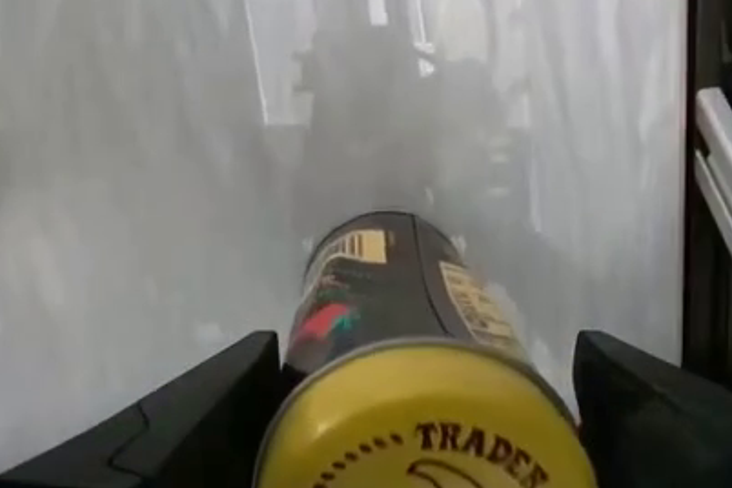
[request] How far do I need to slide sideways to line up with the yellow-lidded amber jar seen at <394, 290>? Use a full sentence.
[reply] Measured left/right from the fingertips, the yellow-lidded amber jar seen at <394, 290> sits 7 mm left.
[request] How far in the gripper's pointing direction does the black frame rail seen at <721, 301> lie beyond the fingertips? Use a full sentence.
[reply] The forward distance from the fingertips along the gripper's axis to the black frame rail seen at <721, 301> is 89 mm.
[request] The black frame rail seen at <721, 301> - right of the hand or not?
[reply] Yes
[request] What is the depth value of the yellow-lidded amber jar seen at <394, 290>? Use a full sentence.
[reply] The estimated depth of the yellow-lidded amber jar seen at <394, 290> from the camera is 109 mm.
